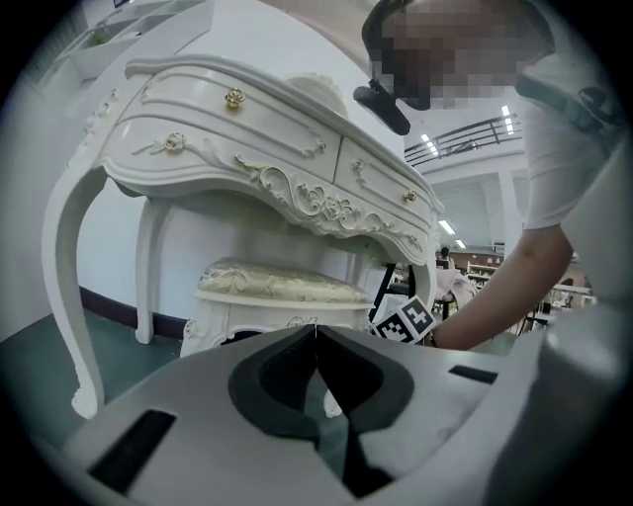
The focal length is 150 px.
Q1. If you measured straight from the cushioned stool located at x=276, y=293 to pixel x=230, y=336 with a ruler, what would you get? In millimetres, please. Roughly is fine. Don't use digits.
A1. Ninety-seven millimetres

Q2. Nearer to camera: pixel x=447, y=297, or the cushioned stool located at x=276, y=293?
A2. The cushioned stool located at x=276, y=293

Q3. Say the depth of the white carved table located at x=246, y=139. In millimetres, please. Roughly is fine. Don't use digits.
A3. One hundred sixty-nine millimetres

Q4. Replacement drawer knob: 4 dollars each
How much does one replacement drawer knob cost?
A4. 4 dollars

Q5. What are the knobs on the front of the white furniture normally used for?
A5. Pulling the drawers open

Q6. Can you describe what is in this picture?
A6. A gripper's fisheye view shows an ornate white piece of furniture with drawers, a padded seat beneath it, and a person leaning in from the right with their face blurred out.

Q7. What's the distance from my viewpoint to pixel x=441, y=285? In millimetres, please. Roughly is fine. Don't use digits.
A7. Four hundred seventy-seven millimetres

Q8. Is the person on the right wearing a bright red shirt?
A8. No, the shirt is white.

